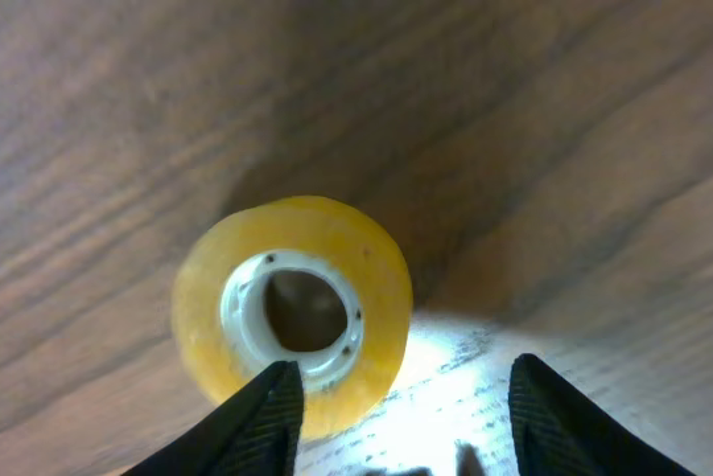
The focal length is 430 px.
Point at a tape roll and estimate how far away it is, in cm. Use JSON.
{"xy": [306, 233], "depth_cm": 9.4}
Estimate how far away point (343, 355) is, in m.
0.102
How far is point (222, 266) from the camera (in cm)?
9.6
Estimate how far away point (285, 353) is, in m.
0.111
